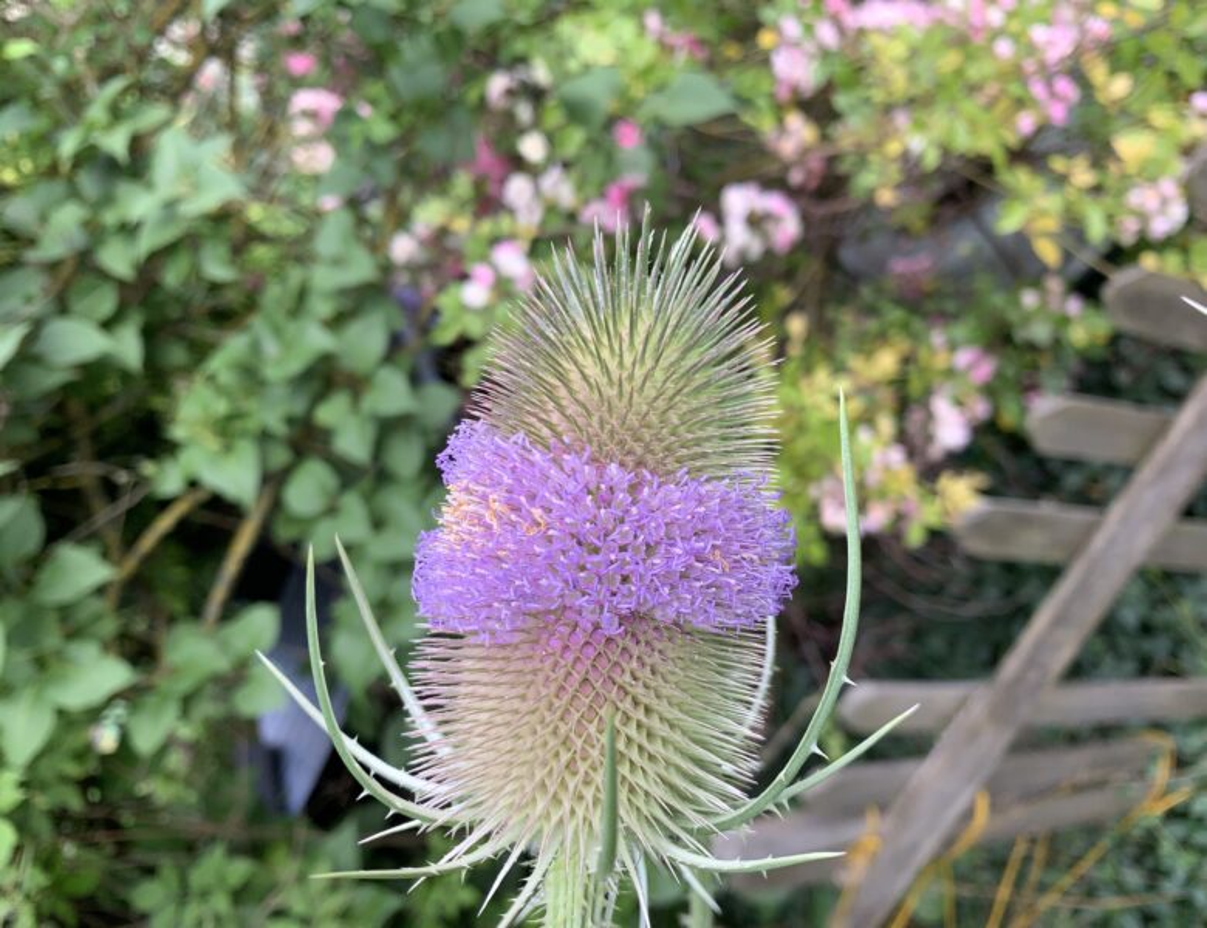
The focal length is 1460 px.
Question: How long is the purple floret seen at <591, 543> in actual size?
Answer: Approximately 4.0cm

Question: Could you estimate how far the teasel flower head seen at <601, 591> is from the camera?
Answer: Approximately 15.7cm

